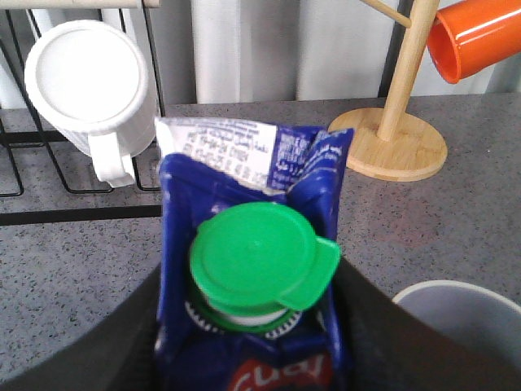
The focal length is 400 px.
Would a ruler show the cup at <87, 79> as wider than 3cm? Yep.
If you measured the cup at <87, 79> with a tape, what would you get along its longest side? 10.2cm end to end.
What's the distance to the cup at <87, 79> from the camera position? Depth: 25.3cm.
